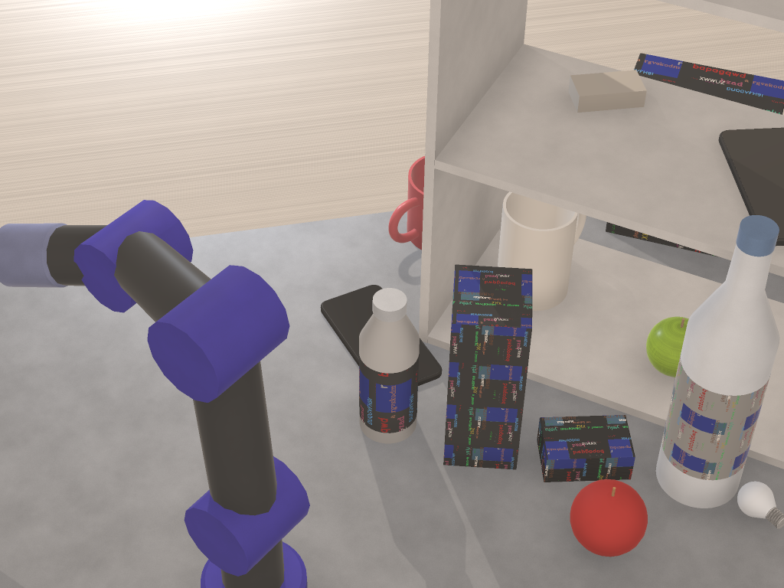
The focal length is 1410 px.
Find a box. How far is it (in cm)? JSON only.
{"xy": [488, 365], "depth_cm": 120.8}
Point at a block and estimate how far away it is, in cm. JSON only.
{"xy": [607, 91], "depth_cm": 130.7}
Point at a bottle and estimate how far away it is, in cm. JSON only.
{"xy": [388, 370], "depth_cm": 125.3}
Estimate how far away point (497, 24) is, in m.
1.301
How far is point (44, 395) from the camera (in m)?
1.361
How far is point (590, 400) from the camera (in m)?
1.364
